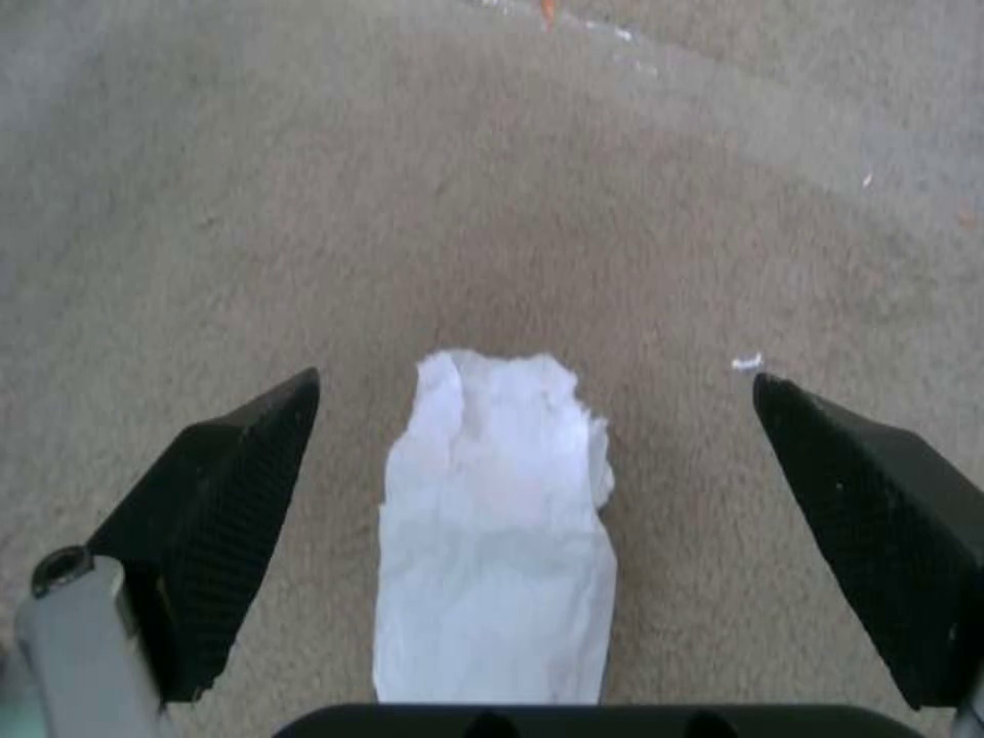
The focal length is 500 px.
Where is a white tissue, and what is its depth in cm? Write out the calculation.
Pixel: (497, 598)
Edge pixels: (379, 524), (606, 534)
Size in pixels = sqrt((606 - 379)^2 + (534 - 524)^2) = 227 px
Real size: about 7.6 cm
Distance from the camera = focal length * real size / size in pixels = 500 * 7.6 / 227 = 16.7 cm
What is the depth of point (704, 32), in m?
0.28
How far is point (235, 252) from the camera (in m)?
0.25
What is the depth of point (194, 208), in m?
0.26
